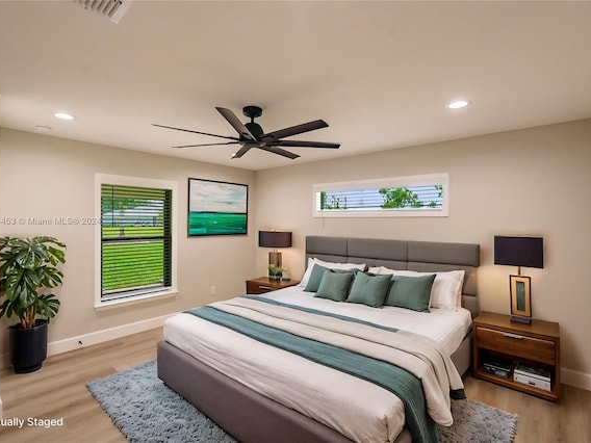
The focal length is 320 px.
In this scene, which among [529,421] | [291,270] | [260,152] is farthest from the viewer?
[291,270]

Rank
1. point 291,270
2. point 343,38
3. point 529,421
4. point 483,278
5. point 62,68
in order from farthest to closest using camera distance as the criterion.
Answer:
point 291,270
point 483,278
point 529,421
point 62,68
point 343,38

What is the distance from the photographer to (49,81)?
2278 millimetres

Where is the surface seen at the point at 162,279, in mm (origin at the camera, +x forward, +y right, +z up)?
(4816, -2000, -873)

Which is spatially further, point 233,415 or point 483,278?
point 483,278

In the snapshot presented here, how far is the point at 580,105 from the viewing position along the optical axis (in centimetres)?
260

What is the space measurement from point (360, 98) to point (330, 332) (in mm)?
1891

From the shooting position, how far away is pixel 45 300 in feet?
11.3

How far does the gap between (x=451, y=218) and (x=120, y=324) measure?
447 centimetres

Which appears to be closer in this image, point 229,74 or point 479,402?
point 229,74

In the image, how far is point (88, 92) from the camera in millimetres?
2447

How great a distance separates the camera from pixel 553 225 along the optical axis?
10.1 ft

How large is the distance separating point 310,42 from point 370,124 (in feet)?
5.21

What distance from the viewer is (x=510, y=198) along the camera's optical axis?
3.33m

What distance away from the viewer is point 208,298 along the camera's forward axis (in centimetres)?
526

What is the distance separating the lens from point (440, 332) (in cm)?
267

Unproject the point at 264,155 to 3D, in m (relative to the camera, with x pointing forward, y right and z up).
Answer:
(4.56, -0.44, 0.95)

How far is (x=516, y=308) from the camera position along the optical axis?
3129 millimetres

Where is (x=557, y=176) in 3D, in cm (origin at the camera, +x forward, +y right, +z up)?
(307, 258, 44)

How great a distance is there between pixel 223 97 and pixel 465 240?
3.03m

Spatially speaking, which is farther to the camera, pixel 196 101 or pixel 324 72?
pixel 196 101

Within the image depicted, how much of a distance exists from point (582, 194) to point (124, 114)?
4349 mm

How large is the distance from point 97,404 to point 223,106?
108 inches
